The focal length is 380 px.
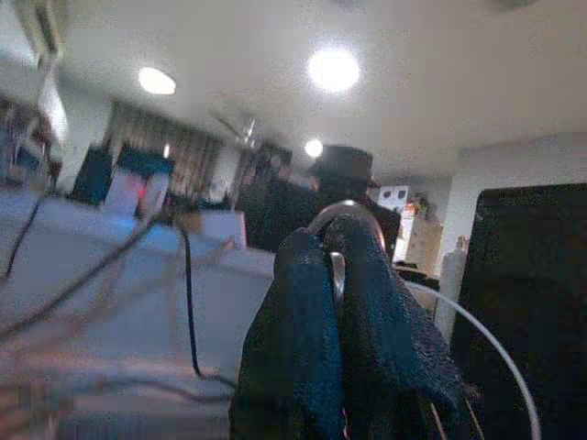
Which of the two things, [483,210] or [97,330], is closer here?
[97,330]

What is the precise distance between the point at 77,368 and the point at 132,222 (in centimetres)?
19.9

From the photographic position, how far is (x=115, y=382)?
48.4cm

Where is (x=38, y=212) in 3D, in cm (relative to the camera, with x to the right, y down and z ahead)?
(-29.9, -1.3, 42.3)

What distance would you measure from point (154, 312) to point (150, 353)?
0.191ft

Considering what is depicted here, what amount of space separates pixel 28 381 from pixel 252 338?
511 millimetres

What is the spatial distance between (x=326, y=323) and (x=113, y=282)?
48.5 centimetres

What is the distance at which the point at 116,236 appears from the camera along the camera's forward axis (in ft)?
1.516

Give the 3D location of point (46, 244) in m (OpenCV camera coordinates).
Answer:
(-0.299, 0.025, 0.438)

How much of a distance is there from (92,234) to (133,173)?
4.53 inches

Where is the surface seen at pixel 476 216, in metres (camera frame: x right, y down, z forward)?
(0.316, -0.011, 0.646)

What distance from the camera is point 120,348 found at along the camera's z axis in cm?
49.4

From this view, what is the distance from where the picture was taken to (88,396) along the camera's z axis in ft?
1.521

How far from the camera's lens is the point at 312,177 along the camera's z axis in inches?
30.70

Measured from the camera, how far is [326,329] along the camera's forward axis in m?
0.062

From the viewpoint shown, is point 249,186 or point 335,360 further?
point 249,186

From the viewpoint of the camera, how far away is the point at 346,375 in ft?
0.212

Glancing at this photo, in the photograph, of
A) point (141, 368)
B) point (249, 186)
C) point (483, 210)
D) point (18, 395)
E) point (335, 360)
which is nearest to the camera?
point (335, 360)

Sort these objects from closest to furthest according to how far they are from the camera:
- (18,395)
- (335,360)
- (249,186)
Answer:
(335,360), (18,395), (249,186)

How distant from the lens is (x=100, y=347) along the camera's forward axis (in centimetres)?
48.2

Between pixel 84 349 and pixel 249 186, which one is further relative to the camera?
pixel 249 186

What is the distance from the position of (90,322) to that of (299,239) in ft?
1.582

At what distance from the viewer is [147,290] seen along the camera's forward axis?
50.4 cm
